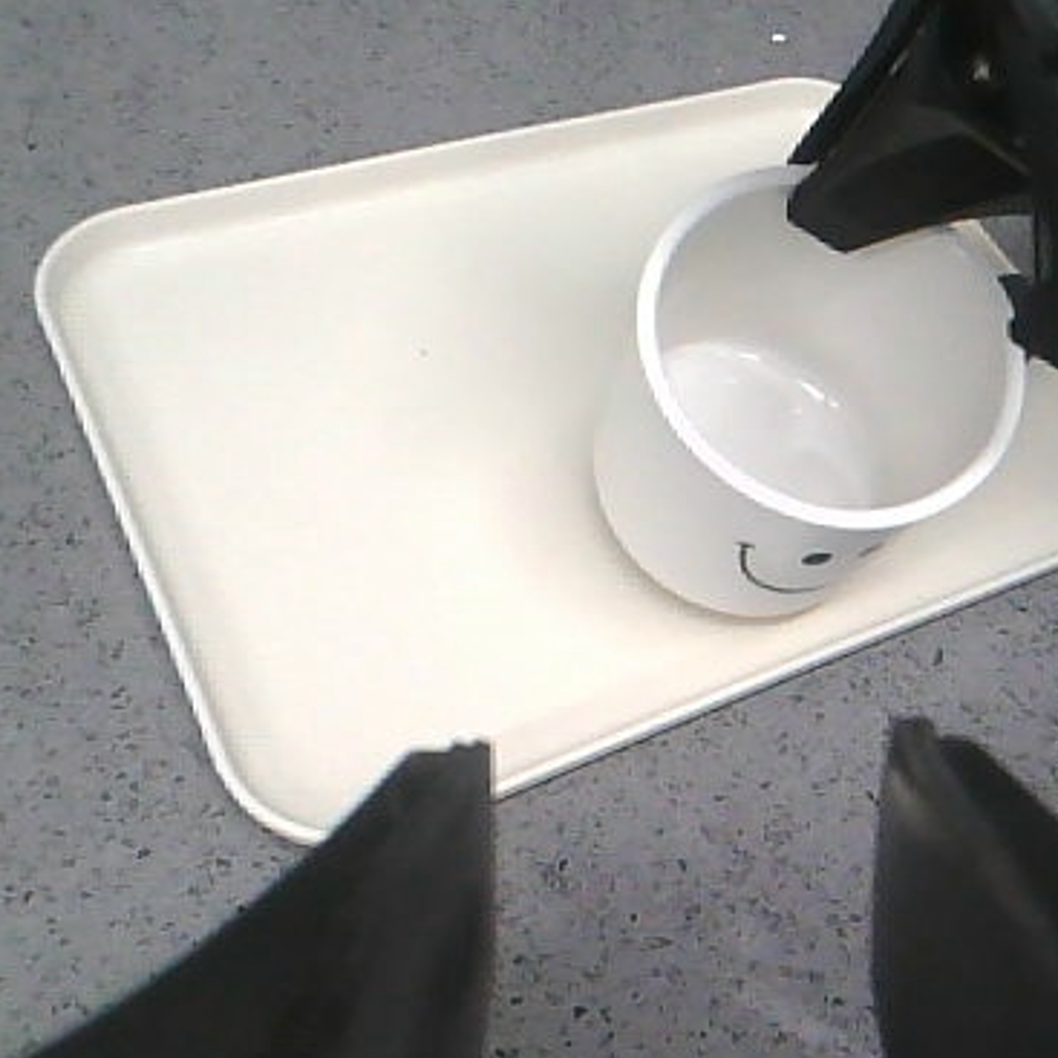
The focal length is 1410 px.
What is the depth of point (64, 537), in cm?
37.5
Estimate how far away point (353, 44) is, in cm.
51.7
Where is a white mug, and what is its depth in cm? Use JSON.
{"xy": [811, 396], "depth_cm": 40.0}
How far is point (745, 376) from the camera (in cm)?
39.8
